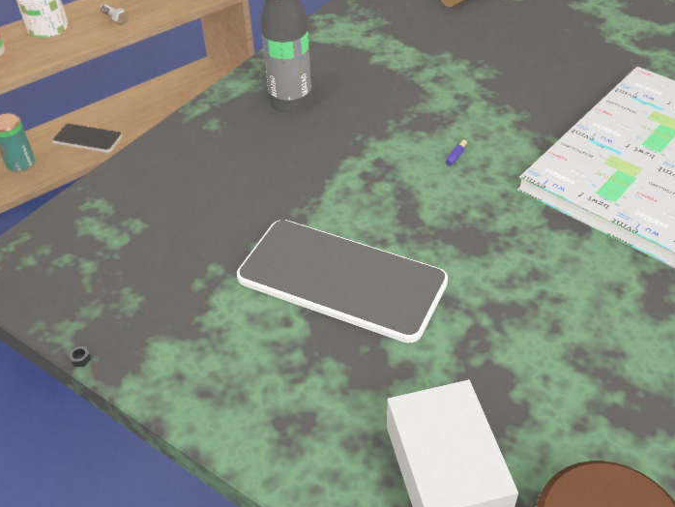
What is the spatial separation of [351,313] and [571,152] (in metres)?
0.260

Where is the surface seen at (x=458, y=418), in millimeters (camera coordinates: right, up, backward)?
(75, -101, -482)

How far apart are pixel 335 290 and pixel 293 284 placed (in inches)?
1.27

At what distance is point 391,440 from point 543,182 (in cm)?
27.3

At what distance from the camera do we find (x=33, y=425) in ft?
4.483

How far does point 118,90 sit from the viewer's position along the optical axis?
2.063 meters

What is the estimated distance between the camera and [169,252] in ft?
2.084

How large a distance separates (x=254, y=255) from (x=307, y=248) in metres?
0.042

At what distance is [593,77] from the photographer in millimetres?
789

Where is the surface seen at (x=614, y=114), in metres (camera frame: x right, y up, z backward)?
(0.257, 0.129, -0.720)

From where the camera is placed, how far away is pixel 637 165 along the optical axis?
26.34 inches

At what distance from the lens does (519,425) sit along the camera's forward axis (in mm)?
515

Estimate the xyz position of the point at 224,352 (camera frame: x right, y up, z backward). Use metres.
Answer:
(-0.081, -0.071, -0.564)

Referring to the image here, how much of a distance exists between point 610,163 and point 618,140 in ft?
0.111

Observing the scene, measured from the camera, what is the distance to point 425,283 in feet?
1.943

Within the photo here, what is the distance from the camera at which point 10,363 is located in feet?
4.789

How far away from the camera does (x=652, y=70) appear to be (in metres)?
0.796
